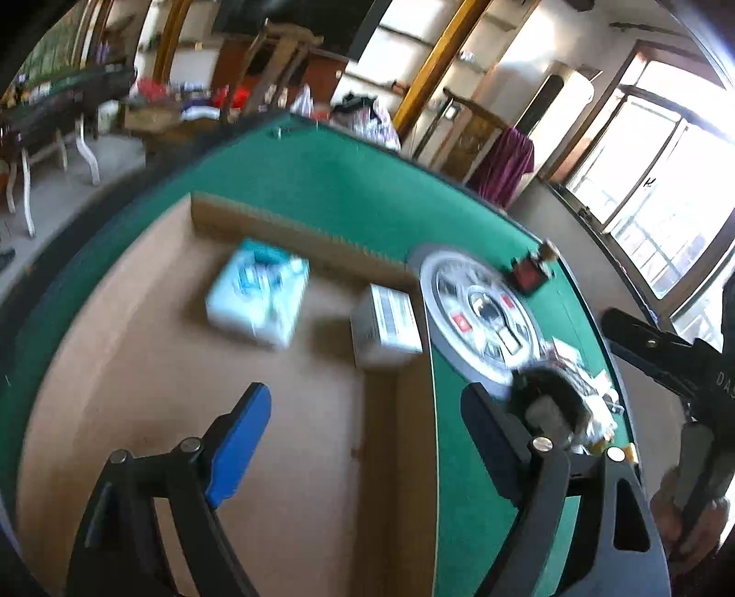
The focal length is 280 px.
For this image, is the camera closer to the cardboard tray at <138, 368> or not, when compared with the spot at pixel <336, 287>? (Y/N)
If it isn't there, say 'none'.
Y
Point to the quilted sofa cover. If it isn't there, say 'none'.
none
the depth at the spot at pixel <300, 105>?
Roughly 140.3 centimeters
